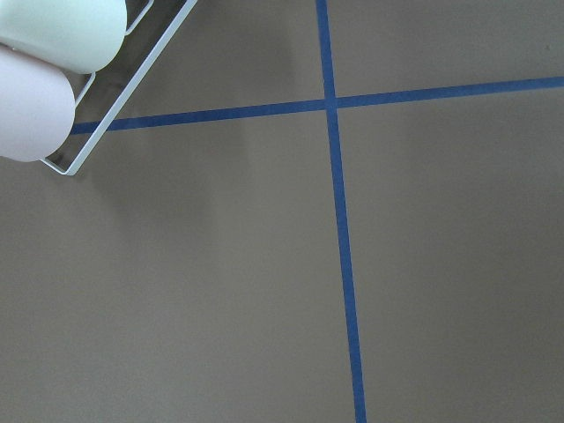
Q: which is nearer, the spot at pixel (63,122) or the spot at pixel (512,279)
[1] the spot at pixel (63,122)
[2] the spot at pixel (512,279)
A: 1
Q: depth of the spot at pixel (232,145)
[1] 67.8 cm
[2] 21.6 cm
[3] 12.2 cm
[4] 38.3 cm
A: 4
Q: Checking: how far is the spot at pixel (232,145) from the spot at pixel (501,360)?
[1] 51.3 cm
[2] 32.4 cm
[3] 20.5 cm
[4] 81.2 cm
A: 2
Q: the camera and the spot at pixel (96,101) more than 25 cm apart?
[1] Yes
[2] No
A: 1
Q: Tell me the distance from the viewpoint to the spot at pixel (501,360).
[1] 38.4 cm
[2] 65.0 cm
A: 1
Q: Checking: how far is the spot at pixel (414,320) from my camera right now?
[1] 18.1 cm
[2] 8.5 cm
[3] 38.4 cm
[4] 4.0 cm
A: 3
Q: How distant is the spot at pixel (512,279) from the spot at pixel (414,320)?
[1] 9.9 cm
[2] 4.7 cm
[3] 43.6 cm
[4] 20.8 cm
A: 1
